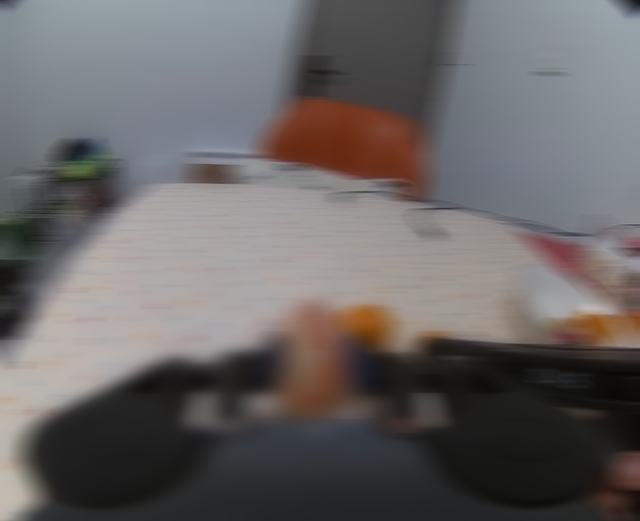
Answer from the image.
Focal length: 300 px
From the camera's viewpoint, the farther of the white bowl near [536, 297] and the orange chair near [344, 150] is the orange chair.
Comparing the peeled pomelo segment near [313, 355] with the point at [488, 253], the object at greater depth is the point at [488, 253].
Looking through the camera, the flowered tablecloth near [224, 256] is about 27.6 cm away.
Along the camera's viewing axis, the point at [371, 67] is 135.4 cm out.
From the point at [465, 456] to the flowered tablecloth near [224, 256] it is 26.5 cm.
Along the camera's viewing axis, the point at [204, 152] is 147.7 cm out.
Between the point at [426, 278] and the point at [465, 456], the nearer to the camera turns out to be the point at [465, 456].
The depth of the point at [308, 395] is 12.4 cm.
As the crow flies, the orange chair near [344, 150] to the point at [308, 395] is 83.3 cm.
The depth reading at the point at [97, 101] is 113.5 cm.
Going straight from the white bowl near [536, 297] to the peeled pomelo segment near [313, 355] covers 30.2 cm.
